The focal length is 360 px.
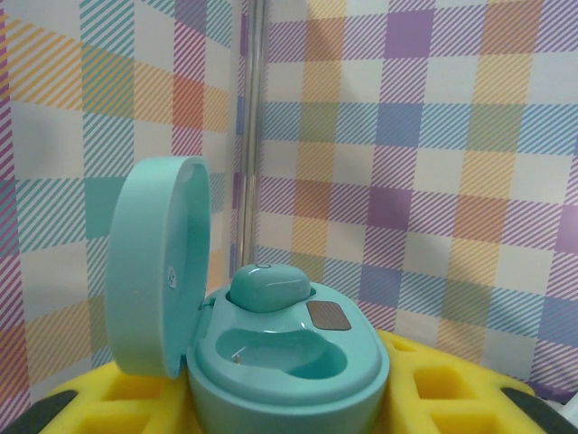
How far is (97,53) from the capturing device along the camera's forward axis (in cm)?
47.8

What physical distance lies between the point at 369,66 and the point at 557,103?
0.35 m

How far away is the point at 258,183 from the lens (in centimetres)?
88.4

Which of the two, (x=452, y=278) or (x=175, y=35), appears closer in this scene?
(x=175, y=35)

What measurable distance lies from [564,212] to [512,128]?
0.18 m

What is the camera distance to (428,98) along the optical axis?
0.71m

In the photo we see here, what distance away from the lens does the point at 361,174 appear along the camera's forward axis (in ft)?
2.57

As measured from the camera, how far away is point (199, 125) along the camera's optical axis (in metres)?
0.70

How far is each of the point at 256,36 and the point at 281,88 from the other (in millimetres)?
125

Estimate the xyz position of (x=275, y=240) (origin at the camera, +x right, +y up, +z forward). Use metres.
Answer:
(-0.020, -0.057, 0.887)

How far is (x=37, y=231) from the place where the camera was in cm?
43.7

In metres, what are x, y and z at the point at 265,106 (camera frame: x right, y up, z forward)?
(-0.043, 0.268, 0.850)

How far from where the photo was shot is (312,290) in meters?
0.09

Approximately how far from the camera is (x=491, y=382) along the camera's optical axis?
0.06m

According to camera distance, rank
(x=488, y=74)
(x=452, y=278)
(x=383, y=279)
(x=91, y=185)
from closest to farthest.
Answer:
(x=91, y=185) → (x=488, y=74) → (x=452, y=278) → (x=383, y=279)

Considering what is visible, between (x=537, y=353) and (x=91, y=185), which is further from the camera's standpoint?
(x=537, y=353)

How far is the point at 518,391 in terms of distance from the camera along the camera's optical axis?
2.44 inches

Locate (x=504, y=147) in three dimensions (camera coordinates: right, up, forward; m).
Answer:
(0.420, 0.134, 0.669)

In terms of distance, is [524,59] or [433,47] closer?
[524,59]

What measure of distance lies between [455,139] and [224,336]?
74.2 centimetres

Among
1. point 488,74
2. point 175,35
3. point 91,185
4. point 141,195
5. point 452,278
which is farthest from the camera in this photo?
point 452,278

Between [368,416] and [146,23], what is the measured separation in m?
0.63
